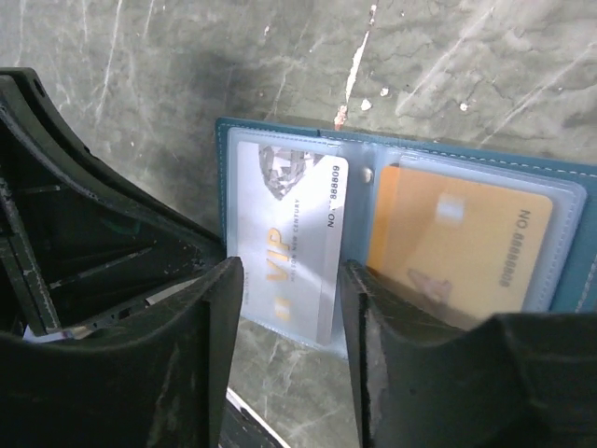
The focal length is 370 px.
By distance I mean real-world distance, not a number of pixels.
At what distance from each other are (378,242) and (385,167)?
28mm

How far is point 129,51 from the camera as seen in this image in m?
0.22

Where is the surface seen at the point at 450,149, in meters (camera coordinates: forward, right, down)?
(0.122, 0.048, -0.024)

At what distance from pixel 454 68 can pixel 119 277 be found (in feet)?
0.53

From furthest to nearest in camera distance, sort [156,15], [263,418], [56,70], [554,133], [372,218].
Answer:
[56,70] > [263,418] > [156,15] > [372,218] > [554,133]

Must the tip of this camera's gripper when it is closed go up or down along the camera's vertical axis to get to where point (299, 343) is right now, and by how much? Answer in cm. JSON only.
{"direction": "down", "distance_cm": 4.7}

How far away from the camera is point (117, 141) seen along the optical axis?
25.8 cm

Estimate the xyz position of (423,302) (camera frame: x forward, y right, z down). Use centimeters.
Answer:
(13.2, 4.2, 2.9)

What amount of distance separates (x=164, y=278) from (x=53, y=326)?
0.05m

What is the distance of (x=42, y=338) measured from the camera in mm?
155

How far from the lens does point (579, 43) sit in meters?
0.10

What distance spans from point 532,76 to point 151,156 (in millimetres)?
210

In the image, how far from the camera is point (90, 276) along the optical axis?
16.1 centimetres

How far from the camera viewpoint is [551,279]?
0.11 metres

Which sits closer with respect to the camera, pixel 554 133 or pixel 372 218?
pixel 554 133

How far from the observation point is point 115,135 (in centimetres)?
25.6

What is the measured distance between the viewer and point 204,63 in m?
0.19

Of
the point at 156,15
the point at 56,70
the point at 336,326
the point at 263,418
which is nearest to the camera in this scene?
the point at 336,326

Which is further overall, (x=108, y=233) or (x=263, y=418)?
(x=263, y=418)

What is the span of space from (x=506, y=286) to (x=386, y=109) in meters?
0.07

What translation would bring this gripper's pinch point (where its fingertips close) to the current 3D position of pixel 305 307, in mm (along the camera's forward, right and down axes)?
(15, 3, 22)

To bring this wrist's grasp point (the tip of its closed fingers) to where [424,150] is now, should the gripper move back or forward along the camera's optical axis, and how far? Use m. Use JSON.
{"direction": "back", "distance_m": 0.024}

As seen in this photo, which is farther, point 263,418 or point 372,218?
point 263,418

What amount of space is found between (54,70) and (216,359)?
0.995 feet

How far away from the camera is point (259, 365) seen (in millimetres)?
217

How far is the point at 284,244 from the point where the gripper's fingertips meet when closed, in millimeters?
15

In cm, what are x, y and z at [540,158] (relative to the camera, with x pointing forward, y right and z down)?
(10.9, 7.1, -1.9)
